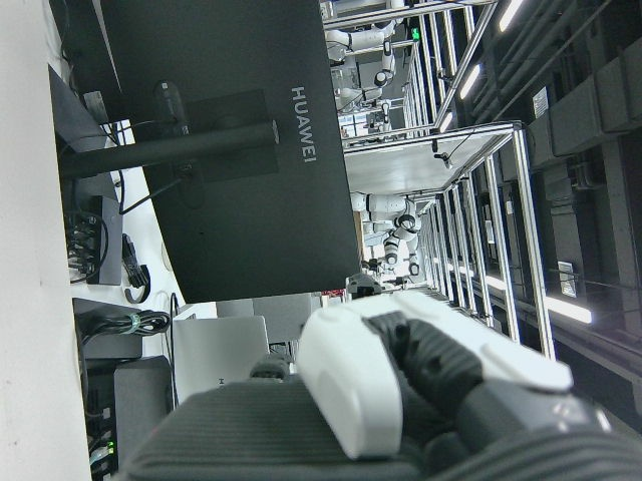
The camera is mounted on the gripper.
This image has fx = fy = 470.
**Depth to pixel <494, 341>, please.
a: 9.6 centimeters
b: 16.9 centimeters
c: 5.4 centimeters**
a: 9.6 centimeters

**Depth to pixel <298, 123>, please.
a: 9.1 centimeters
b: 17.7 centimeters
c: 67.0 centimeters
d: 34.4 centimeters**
c: 67.0 centimeters

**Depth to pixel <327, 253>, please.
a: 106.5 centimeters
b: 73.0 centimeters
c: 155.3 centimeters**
b: 73.0 centimeters

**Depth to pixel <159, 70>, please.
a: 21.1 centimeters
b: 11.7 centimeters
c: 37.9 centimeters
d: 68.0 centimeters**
d: 68.0 centimeters

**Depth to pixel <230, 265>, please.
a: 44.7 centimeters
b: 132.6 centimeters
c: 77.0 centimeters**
c: 77.0 centimeters

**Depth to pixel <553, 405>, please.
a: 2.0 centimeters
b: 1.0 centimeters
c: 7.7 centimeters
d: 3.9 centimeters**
c: 7.7 centimeters

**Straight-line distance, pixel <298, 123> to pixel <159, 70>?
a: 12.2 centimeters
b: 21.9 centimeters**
b: 21.9 centimeters

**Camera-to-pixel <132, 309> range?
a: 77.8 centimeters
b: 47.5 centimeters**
a: 77.8 centimeters

